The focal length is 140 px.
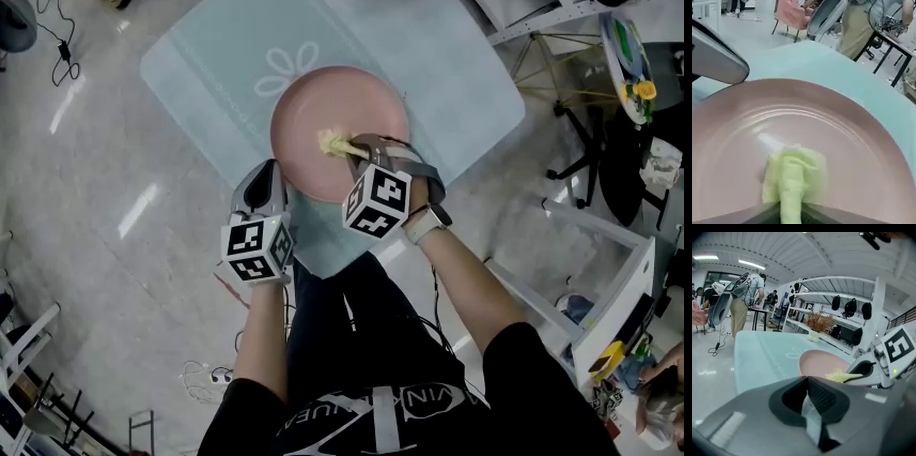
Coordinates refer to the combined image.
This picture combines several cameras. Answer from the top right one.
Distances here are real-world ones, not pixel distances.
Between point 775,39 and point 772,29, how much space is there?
0.62 m

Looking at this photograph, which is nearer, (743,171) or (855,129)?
(743,171)

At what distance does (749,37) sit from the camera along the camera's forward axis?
2.15 m

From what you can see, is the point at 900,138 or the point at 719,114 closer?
the point at 719,114

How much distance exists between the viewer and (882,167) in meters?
0.15

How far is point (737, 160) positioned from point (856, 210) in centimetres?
13.3

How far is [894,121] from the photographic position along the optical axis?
258mm

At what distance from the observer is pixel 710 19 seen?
7.641ft

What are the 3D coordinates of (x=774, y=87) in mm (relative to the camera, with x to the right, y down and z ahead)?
(-35, -31, 164)

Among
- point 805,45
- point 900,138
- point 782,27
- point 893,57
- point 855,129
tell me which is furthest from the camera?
point 893,57

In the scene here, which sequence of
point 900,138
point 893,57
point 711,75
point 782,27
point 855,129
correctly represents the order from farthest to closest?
1. point 893,57
2. point 782,27
3. point 900,138
4. point 855,129
5. point 711,75

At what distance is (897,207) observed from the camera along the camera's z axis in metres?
0.11

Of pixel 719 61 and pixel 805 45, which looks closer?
pixel 719 61

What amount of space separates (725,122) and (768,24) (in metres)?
3.54

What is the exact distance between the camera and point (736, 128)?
13.4 cm

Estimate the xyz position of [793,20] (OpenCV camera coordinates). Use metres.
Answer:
(-0.152, -1.603, 2.189)

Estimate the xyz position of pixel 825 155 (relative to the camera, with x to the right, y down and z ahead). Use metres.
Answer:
(0.025, 0.050, 0.151)

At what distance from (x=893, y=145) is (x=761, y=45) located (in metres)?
2.32

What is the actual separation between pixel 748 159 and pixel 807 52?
12.34 inches

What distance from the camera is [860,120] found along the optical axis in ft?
0.58

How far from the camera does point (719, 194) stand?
0.299 ft

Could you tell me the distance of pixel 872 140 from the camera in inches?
6.62

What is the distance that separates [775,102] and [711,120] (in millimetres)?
77
